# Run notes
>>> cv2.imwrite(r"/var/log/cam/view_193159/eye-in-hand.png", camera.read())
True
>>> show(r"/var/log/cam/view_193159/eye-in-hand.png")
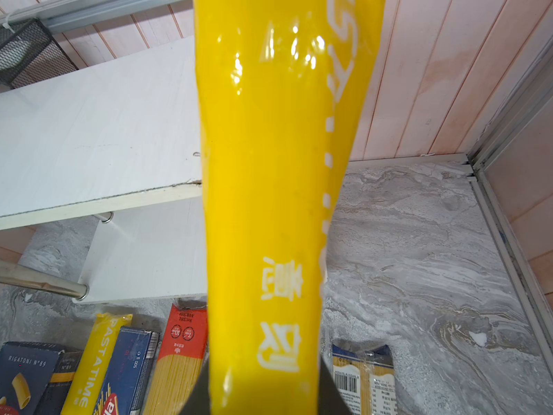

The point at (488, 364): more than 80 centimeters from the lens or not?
Nope.
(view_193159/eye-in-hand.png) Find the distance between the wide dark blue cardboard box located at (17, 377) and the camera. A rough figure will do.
38 centimeters.
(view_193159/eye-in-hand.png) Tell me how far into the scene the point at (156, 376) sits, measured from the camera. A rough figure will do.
39 centimeters.
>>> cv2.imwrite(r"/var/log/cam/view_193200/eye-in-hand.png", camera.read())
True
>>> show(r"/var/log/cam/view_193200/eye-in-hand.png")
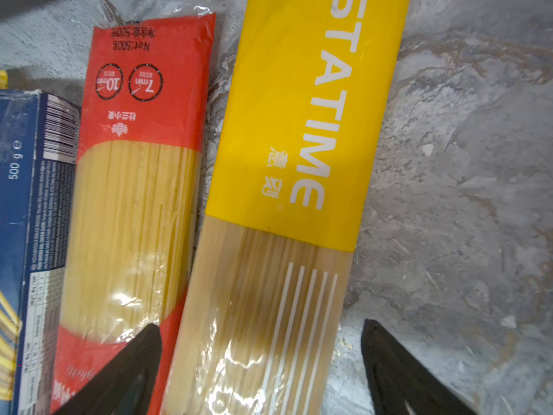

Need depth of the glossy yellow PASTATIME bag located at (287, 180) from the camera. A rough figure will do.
11 centimeters.
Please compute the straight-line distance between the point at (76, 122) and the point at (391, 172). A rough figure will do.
21 centimeters.
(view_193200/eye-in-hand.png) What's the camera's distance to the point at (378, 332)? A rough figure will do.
9 centimeters.
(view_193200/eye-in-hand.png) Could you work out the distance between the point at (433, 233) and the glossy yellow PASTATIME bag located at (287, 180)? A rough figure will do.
8 centimeters.
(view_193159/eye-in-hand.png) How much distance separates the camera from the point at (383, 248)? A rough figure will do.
46 centimeters.
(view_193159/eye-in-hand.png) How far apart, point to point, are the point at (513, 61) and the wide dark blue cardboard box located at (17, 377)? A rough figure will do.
97 centimeters.
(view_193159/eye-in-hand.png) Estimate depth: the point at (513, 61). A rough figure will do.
39 centimeters.
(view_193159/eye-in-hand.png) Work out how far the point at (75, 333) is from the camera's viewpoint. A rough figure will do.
46 centimeters.
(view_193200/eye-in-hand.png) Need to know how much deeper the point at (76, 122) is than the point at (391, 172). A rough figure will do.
2 centimeters.
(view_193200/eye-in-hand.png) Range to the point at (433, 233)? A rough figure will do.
13 centimeters.
